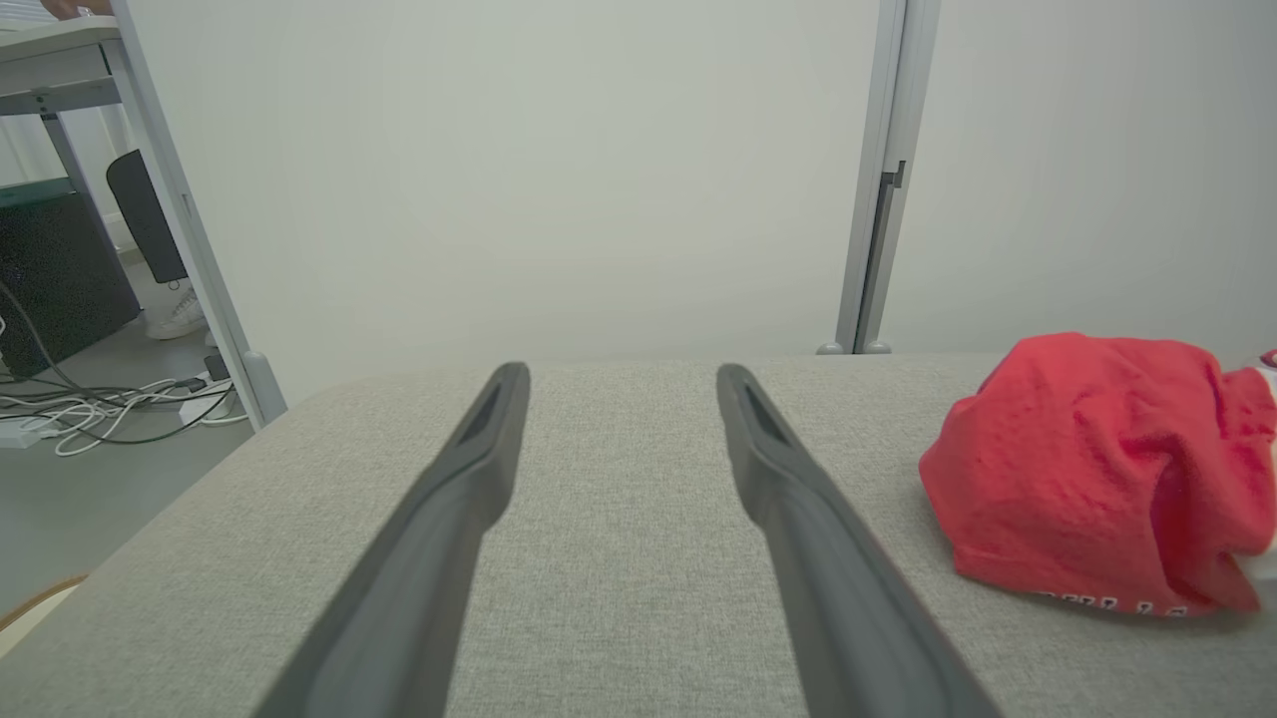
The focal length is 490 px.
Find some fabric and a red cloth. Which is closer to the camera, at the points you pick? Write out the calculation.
Fabric: at (619, 629), depth ≈ 21.5 cm
Red cloth: at (1097, 465), depth ≈ 19.1 cm
Comparison: 19.1 < 21.5
Closer to the camera: red cloth
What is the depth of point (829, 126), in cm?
61.6
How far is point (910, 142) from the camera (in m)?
0.62
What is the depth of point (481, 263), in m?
0.73
